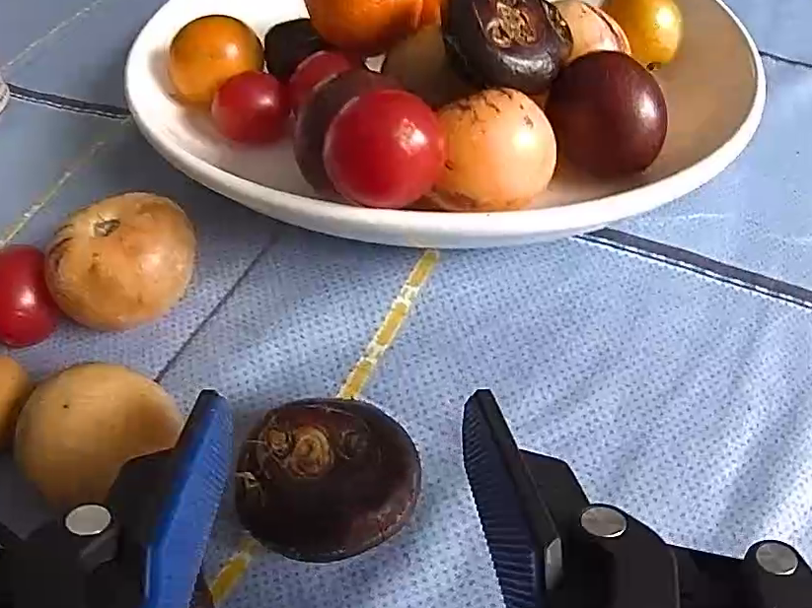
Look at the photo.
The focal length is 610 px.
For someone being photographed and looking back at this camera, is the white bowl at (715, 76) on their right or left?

left

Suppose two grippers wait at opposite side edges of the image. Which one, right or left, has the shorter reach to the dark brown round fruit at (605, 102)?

right

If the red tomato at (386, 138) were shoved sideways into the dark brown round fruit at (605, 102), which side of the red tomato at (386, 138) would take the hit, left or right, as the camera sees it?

right

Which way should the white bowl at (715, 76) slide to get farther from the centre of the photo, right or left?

right

